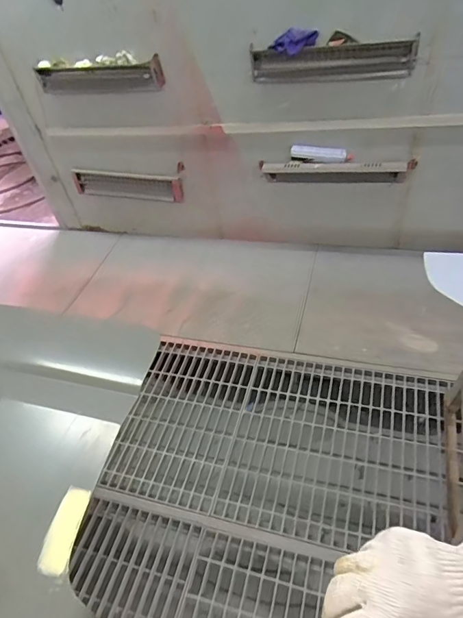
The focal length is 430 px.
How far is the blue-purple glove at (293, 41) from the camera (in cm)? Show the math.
Edges: (273, 50), (316, 29)
Real size ~ 18.7 cm
Apparent size = sqrt((316 - 273)**2 + (50 - 29)**2) = 48 px
Depth = focal length * real size / apparent size = 430 * 18.7 / 48 = 167.5 cm
